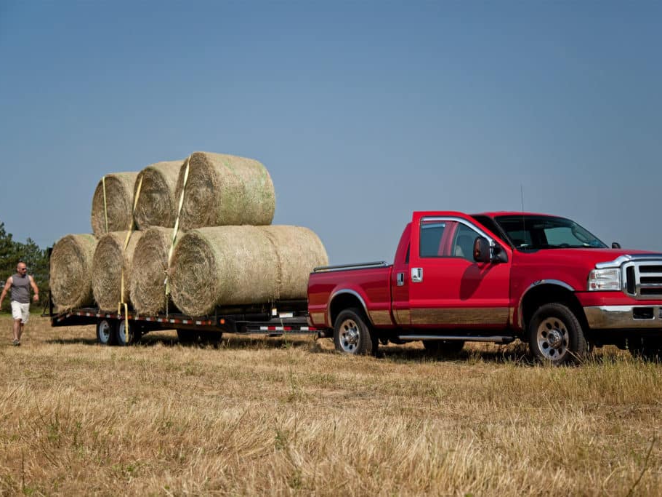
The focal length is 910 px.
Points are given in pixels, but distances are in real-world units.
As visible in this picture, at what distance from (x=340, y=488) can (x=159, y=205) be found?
1324 centimetres

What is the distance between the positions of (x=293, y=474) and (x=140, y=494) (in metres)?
0.78

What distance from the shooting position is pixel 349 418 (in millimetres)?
6534

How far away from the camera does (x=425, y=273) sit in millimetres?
12303

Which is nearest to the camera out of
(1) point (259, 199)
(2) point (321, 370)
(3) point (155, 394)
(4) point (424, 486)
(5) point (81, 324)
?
(4) point (424, 486)

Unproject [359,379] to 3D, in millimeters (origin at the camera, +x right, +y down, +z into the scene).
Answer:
(314, 1450, 10137)

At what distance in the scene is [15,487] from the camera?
4.95 m

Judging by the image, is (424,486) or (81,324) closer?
(424,486)

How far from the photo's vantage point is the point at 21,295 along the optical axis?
744 inches

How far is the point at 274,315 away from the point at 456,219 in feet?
15.8

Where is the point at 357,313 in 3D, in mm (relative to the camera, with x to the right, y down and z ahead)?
(393, 971, 13730)

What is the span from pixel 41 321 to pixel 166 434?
90.8 feet

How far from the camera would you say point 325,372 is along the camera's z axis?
35.9ft

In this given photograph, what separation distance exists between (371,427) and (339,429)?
0.27m

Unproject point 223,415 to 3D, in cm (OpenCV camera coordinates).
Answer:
(-75, 117, 643)

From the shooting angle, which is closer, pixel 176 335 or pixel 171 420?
pixel 171 420

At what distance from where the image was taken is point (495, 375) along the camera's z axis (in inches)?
375

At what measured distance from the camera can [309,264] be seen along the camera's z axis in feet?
53.2

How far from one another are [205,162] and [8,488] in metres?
11.6

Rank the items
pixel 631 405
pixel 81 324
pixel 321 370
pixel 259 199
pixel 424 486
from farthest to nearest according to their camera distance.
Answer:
pixel 81 324 → pixel 259 199 → pixel 321 370 → pixel 631 405 → pixel 424 486

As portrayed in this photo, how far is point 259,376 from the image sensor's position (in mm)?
10693

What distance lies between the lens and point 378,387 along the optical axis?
369 inches

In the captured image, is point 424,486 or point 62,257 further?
point 62,257
